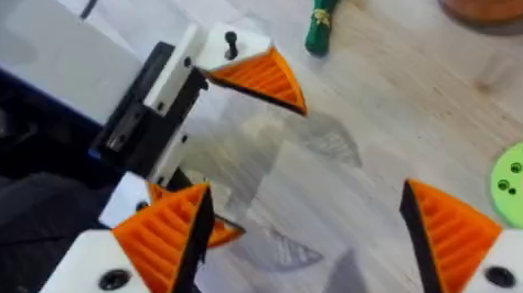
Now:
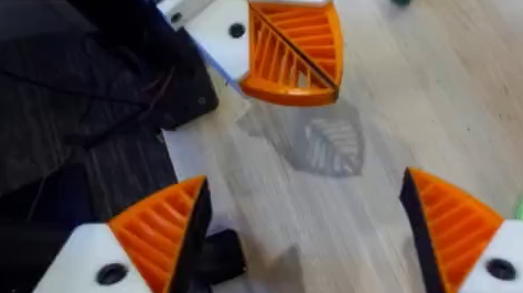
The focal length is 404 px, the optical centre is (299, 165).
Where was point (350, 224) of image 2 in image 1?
[353, 260]
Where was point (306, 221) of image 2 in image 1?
[315, 273]
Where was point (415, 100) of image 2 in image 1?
[365, 131]
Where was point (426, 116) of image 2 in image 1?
[380, 140]
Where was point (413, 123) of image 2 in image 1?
[371, 151]
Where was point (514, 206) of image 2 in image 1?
[486, 189]
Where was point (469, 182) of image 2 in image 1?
[439, 183]
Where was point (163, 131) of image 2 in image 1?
hidden
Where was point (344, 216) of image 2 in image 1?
[346, 255]
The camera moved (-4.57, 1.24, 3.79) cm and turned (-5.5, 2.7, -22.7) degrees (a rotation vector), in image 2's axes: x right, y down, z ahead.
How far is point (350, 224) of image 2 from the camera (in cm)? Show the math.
In image 1: (353, 260)
Lens distortion: small
With the camera's turn undone = (353, 260) rotated by (5.5, -2.7, 22.7) degrees = (301, 230)
Shift in x = 301 - 350 = -49 px
Pixels from centre = 301 - 299 = 2 px
Depth = (focal length * move right - pixels from centre * move ahead) / shift = (404 * (-4.57) - 2 * 3.79) / (-49) = (-1846.28 - 7.58) / (-49) = -1853.86 / (-49) = 37.8 cm
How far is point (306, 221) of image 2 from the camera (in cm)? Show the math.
In image 1: (315, 273)
Lens distortion: small
With the camera's turn undone = (315, 273) rotated by (5.5, -2.7, 22.7) degrees = (262, 228)
Shift in x = 262 - 306 = -44 px
Pixels from centre = 262 - 299 = -37 px
Depth = (focal length * move right - pixels from centre * move ahead) / shift = (404 * (-4.57) - (-37) * 3.79) / (-44) = (-1846.28 - (-140.23)) / (-44) = -1706.05 / (-44) = 38.8 cm
